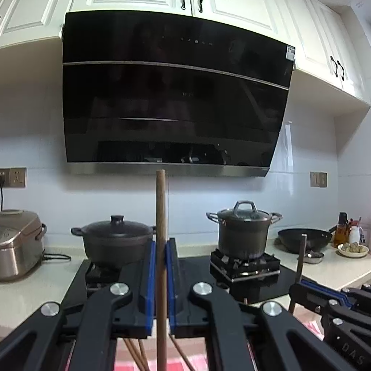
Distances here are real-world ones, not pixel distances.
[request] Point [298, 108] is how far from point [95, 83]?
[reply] 1.181 metres
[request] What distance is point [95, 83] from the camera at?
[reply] 0.681 metres
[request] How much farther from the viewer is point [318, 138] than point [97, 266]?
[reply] 0.658 metres
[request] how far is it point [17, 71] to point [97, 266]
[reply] 0.884 metres
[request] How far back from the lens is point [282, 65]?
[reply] 0.790 metres
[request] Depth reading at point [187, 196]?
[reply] 1.054 metres
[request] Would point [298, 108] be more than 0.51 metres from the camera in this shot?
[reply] yes
